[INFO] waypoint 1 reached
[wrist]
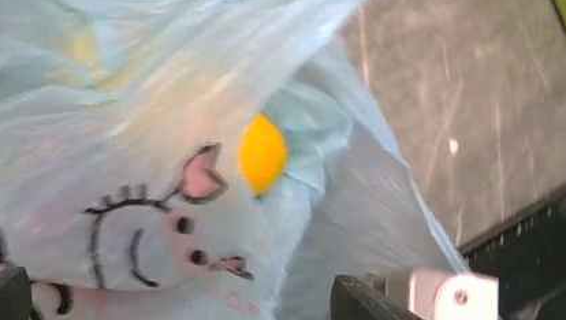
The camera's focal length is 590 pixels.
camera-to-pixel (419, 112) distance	18.4 inches.
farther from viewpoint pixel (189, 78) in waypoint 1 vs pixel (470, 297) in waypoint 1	Pixel (470, 297) in waypoint 1.
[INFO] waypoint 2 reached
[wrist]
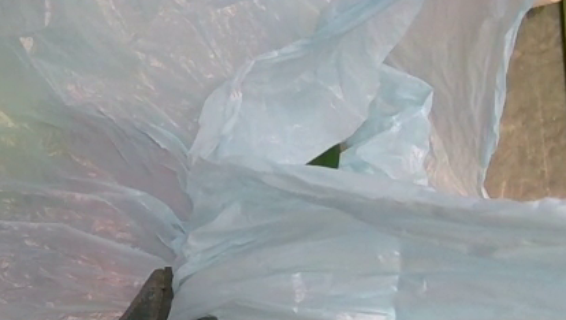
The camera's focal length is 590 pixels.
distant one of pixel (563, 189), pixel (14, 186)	Pixel (563, 189).
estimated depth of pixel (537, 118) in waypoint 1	20.8 inches.
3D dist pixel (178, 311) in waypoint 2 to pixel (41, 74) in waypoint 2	7.8 inches.
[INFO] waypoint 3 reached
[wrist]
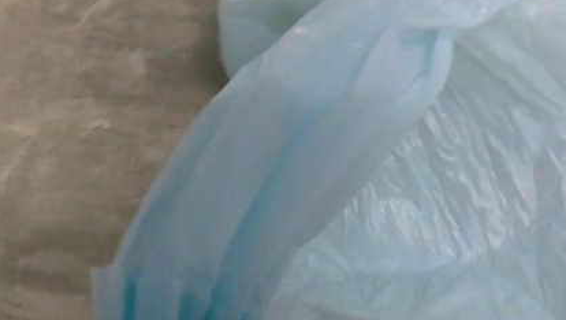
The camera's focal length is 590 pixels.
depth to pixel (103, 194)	7.6 inches.
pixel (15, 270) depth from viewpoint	7.4 inches.
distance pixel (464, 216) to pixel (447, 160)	0.9 inches.
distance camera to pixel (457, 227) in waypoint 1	18.6 inches.
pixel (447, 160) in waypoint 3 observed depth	9.5 inches.
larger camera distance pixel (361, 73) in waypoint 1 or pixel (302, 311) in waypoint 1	Pixel (361, 73) in waypoint 1.
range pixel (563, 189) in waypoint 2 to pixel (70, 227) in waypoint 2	18.5 inches.
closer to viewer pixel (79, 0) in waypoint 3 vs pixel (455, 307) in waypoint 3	Pixel (79, 0) in waypoint 3.
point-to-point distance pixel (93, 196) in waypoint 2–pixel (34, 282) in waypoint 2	1.9 inches.
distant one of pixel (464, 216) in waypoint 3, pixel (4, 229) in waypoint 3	Pixel (464, 216) in waypoint 3.
